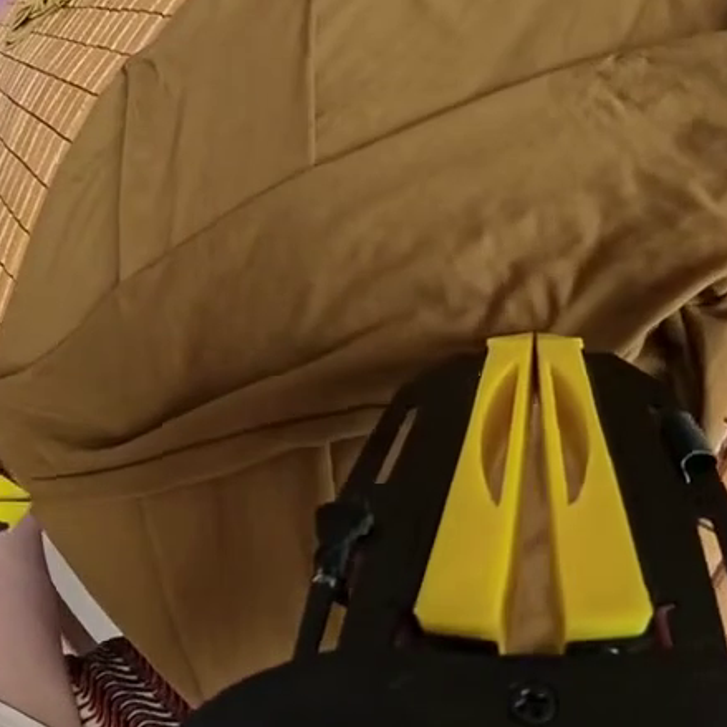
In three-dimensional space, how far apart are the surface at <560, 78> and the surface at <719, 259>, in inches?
About 4.5 in apart.
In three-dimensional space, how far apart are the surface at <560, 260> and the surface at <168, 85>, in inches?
About 11.5 in apart.
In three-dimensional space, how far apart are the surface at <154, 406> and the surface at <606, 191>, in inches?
About 10.1 in apart.
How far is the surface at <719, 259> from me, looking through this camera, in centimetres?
That's 13.2 cm.
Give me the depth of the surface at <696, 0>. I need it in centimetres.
14.9 cm.
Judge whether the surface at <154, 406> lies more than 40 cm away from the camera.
no
